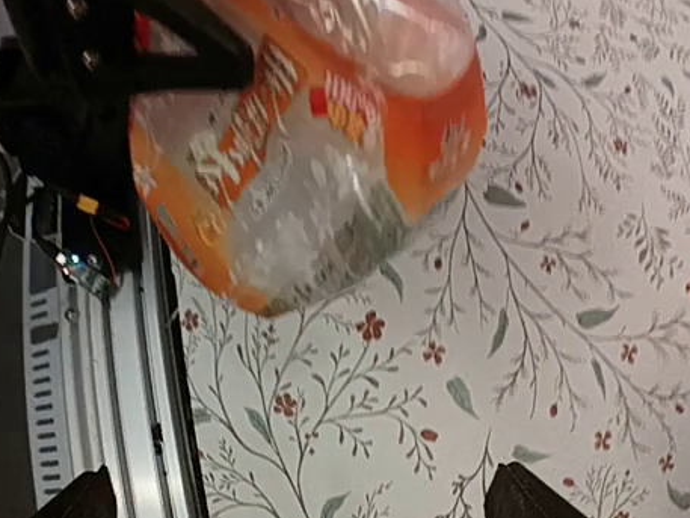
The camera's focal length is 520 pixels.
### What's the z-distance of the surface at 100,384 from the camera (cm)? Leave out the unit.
33.9

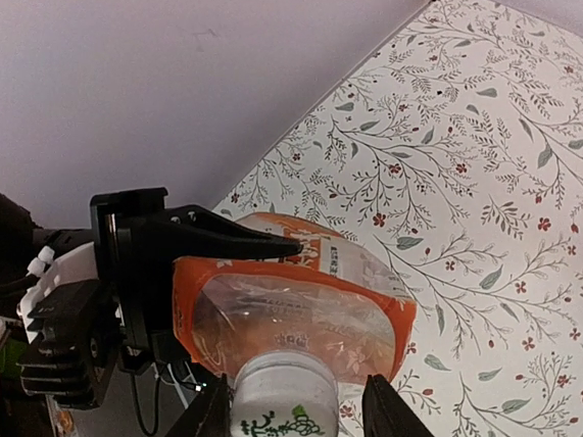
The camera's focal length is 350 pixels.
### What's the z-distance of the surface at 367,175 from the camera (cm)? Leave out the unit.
47.0

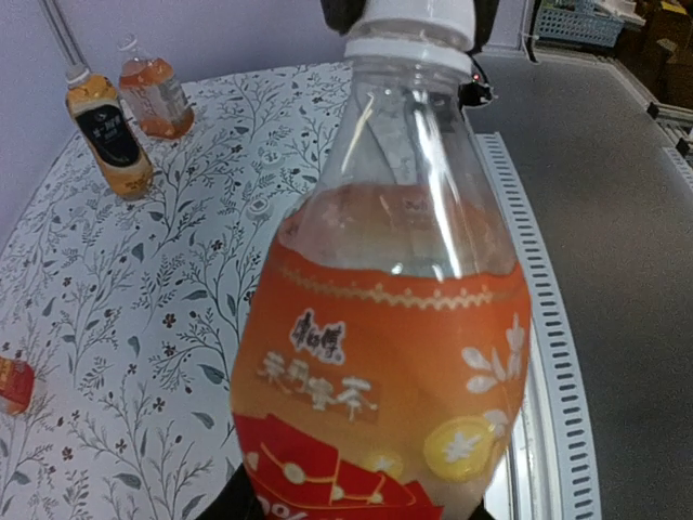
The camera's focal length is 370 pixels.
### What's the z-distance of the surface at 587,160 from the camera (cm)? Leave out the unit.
44.7

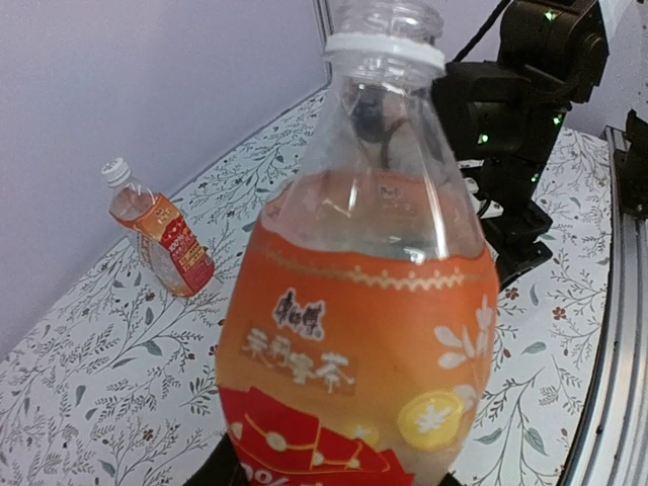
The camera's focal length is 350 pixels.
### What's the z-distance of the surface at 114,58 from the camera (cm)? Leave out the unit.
45.3

